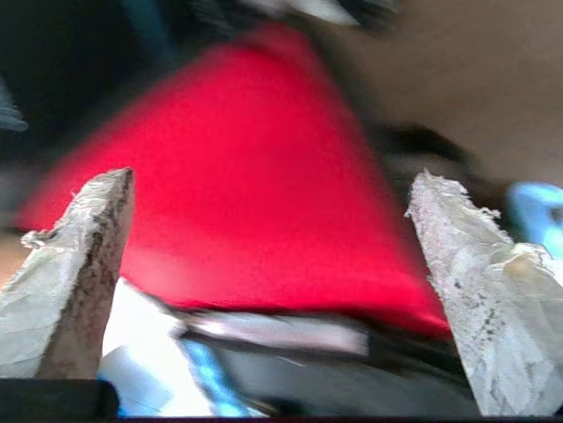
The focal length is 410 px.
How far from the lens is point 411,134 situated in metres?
0.333

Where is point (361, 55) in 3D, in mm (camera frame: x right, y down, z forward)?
(62, -123, 332)

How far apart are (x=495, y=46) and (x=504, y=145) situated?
6.5cm

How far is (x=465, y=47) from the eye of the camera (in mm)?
283

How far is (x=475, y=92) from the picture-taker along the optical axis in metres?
0.292

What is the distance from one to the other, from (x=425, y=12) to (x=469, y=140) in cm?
9.4

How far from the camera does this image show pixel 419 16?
0.961 feet

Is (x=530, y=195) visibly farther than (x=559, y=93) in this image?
Yes

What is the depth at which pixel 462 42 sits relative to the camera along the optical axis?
0.929ft

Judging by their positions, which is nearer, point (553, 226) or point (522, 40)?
point (522, 40)

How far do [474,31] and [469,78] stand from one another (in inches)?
1.15

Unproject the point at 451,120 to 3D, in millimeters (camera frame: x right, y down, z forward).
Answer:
(121, -65, 309)

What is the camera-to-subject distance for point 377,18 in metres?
0.309

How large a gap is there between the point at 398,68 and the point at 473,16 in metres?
0.058

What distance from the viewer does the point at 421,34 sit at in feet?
0.975

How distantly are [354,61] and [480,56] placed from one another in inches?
3.65

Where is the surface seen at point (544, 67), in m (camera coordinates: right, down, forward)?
(0.155, -0.086, 0.262)

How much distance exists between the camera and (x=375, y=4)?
297mm

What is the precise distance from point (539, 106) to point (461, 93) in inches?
1.82

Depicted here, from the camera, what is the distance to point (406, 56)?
310 mm
